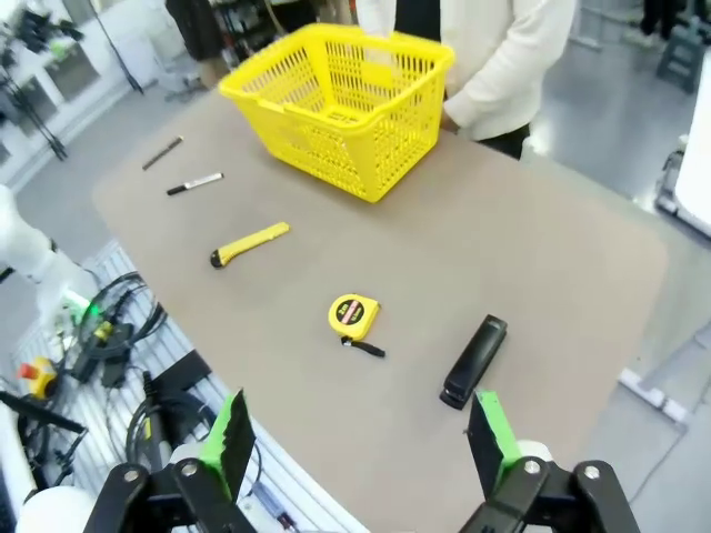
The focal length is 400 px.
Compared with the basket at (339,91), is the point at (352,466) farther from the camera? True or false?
False.
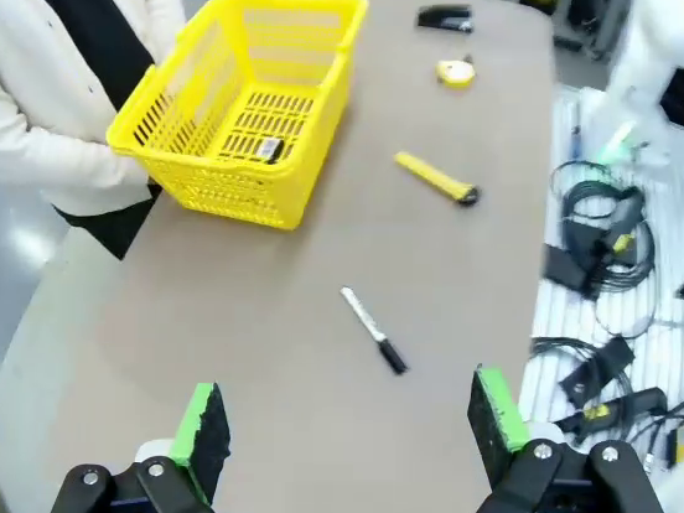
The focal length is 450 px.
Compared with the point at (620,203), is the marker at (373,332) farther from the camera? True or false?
False.
